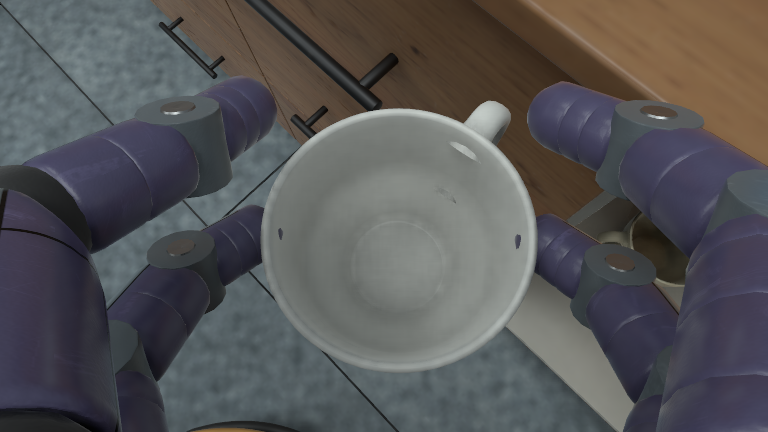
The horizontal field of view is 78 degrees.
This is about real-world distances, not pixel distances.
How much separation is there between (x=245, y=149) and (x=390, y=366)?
74 mm

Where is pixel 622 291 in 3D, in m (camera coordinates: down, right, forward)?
(0.020, 0.063, 0.126)

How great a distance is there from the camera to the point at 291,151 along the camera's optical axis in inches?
42.11

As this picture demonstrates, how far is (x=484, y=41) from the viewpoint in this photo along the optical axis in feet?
0.84

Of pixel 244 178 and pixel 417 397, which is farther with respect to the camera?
pixel 244 178

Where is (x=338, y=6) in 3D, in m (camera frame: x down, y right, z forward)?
(-0.158, -0.034, 0.360)

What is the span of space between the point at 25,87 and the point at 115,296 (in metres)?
1.32

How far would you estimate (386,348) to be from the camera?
17.5cm

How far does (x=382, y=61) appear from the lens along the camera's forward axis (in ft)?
1.14

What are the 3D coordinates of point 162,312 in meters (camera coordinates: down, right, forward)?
(0.024, -0.056, 0.122)

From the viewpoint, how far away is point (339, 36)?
0.40 m

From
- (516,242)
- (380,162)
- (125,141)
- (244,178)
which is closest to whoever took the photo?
(125,141)

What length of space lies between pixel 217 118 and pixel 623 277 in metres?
0.11

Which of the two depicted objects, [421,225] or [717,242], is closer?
[717,242]

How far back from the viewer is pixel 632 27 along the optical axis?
0.617ft

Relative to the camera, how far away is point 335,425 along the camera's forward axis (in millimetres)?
915

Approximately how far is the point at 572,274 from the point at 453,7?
17.1cm

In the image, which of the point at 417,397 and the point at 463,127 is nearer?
the point at 463,127

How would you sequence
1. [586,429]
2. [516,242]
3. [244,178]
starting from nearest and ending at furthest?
[516,242] → [586,429] → [244,178]

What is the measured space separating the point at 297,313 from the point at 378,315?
0.181 ft

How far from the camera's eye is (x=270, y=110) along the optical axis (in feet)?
0.45

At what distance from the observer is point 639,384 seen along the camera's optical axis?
111 mm
